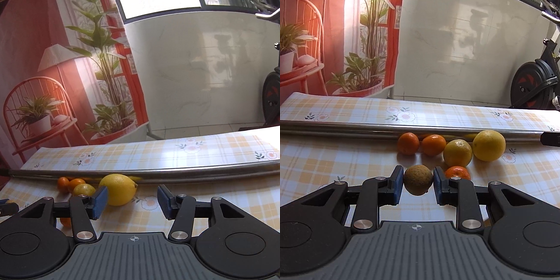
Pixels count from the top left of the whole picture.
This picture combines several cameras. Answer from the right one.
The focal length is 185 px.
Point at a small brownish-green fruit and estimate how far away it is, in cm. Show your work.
Pixel: (418, 179)
Endpoints: (418, 164), (418, 195)
Size in the image = 195 - 164 = 31 px
Actual size ~ 2.4 cm
Depth = focal length * actual size / size in the image = 185 * 2.4 / 31 = 14.3 cm
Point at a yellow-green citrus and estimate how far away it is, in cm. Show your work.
Pixel: (457, 153)
Endpoints: (443, 153), (473, 154)
Size in the image = sqrt((473 - 443)**2 + (154 - 153)**2) = 30 px
Actual size ~ 4.8 cm
Depth = focal length * actual size / size in the image = 185 * 4.8 / 30 = 29.6 cm
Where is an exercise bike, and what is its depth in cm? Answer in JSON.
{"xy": [536, 85], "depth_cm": 108.9}
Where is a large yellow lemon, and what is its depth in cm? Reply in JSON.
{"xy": [489, 145], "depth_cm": 28.6}
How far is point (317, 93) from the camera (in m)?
0.787
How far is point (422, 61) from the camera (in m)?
1.334
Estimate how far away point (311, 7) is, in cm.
54.3
